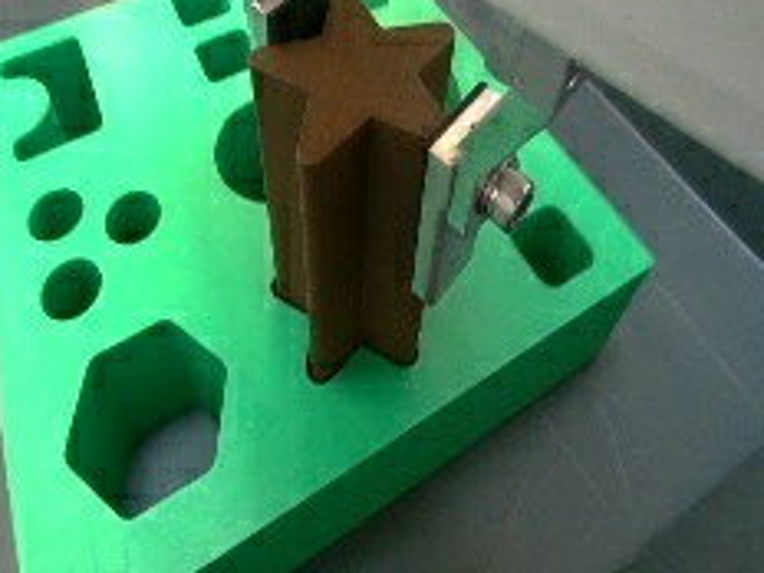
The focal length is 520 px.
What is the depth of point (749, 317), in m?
0.244
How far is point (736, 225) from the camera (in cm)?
26.6
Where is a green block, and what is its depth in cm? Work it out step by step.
Pixel: (123, 232)
Opposite edges: (38, 30), (376, 509)
Span in pixels = √((376 − 38)² + (509 − 30)²) = 586 px
Real span ≈ 23.9 cm
Distance from the camera = focal length × real span / span in pixels = 520 × 23.9 / 586 = 21.2 cm
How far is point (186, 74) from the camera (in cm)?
24.4
